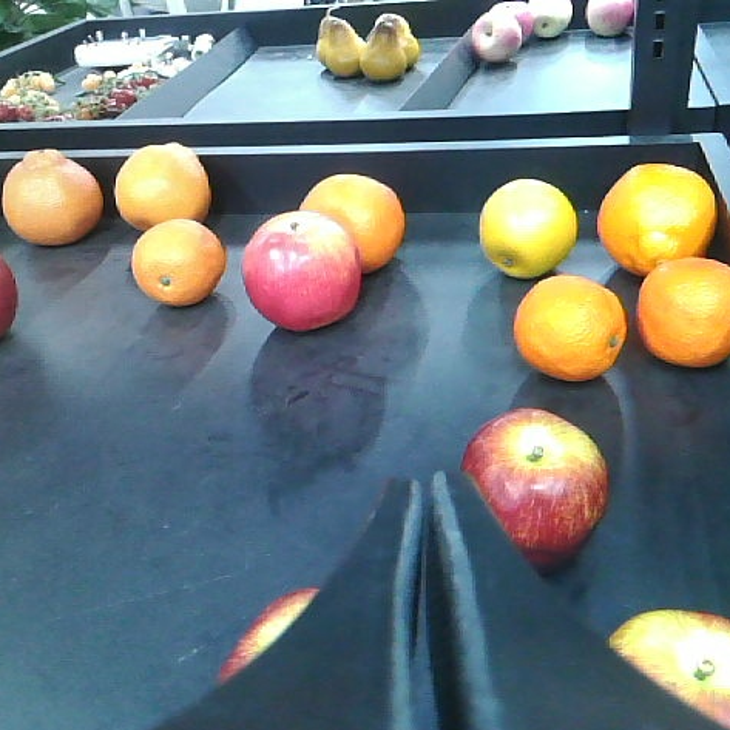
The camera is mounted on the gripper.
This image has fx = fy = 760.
Prompt: At which pixel can you see an apple, and how far away, in centimeters? It may not be in the frame, in which case answer "null".
Response: column 536, row 483, 35.6 centimetres

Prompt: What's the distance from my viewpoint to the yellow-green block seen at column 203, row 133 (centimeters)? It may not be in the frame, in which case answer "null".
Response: null

